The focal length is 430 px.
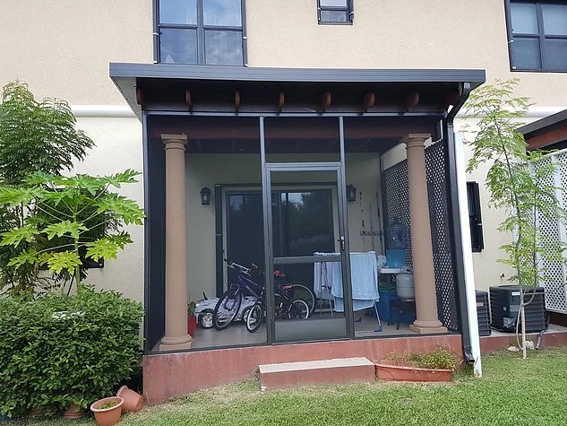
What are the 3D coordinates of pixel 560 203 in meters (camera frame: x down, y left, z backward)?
(-0.13, -3.56, -5.51)

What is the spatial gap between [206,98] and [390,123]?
202cm

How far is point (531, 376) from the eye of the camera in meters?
4.21

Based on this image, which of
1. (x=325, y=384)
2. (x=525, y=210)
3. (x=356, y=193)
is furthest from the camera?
(x=356, y=193)

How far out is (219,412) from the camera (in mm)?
3621

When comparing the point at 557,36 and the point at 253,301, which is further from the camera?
the point at 557,36

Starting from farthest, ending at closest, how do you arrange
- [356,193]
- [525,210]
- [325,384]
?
[356,193]
[525,210]
[325,384]

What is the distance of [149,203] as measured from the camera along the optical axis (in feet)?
13.9

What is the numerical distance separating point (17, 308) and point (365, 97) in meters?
3.80

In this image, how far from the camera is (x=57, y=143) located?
4.53 m

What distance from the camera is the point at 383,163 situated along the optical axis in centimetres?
679

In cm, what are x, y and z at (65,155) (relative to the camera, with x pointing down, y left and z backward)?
(-62, 233, -466)

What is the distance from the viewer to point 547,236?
5.66 meters

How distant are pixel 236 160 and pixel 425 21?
3741 millimetres

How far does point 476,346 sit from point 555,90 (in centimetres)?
485

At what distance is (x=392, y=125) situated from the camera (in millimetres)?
4782

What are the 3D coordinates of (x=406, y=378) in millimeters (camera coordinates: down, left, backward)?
(1586, -1182, -4181)

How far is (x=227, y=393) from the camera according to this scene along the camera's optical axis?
403cm

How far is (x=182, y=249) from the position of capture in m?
4.43

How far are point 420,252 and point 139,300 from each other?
3.70 meters

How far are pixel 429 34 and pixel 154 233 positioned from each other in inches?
209

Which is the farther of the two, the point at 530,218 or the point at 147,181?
the point at 530,218

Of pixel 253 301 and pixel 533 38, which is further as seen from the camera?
pixel 533 38
